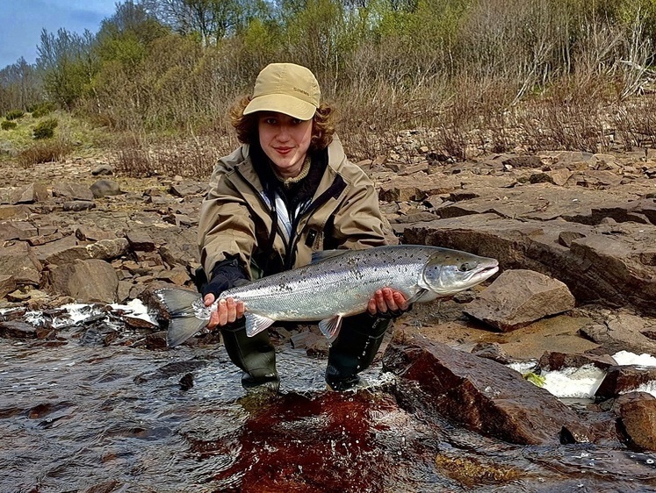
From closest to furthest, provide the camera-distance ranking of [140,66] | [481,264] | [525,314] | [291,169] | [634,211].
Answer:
[481,264] → [291,169] → [525,314] → [634,211] → [140,66]

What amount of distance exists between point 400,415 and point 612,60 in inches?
1162

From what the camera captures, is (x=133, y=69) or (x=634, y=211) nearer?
(x=634, y=211)

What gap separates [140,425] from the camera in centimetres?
418

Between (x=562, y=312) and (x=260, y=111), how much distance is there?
3474 mm

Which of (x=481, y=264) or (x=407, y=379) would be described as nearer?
(x=481, y=264)

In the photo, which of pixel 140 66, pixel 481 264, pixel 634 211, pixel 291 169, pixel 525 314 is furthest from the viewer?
pixel 140 66

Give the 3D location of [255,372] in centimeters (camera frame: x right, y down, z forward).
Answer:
(-50, 88, 453)

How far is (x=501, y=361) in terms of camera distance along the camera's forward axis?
4.91 metres

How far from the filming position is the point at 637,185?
33.8 ft

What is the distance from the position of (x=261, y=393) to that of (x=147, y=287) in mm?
3635

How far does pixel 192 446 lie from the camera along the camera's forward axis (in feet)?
12.5

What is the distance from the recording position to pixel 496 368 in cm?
423

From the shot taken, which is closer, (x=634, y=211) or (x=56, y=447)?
(x=56, y=447)

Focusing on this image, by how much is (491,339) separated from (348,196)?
2.10m

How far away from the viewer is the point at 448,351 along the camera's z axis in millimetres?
4418

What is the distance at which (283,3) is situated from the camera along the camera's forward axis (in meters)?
45.9

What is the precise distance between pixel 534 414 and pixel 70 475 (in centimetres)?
260

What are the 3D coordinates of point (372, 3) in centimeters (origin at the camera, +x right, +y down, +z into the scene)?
(281, -1531, 4059)

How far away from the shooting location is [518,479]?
127 inches

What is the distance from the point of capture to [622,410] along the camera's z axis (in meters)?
3.64

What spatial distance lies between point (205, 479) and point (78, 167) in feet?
74.1

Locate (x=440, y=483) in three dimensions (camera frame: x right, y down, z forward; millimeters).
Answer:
(569, 1203, 3271)
